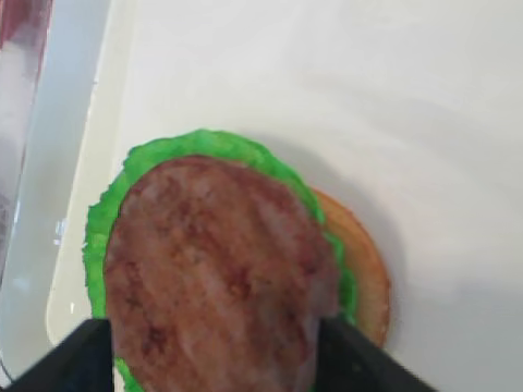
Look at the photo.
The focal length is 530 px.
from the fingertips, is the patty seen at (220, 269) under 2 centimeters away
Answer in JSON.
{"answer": false}
